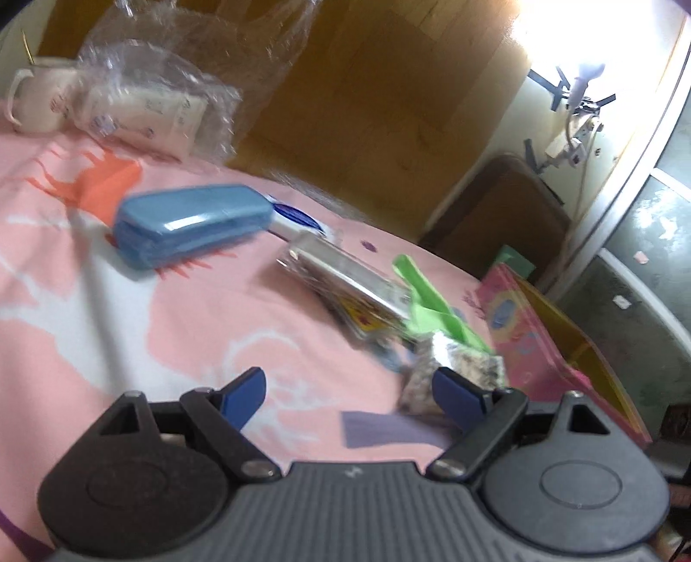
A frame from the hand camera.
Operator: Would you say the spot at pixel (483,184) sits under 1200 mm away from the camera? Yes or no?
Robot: Yes
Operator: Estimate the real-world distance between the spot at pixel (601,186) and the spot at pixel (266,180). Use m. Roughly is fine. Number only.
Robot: 0.80
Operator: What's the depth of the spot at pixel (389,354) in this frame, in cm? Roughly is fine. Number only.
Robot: 25
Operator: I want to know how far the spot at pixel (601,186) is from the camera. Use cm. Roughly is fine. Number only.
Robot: 61
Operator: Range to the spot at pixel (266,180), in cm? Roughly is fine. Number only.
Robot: 39
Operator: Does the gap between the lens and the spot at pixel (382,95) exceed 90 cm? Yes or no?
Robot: No
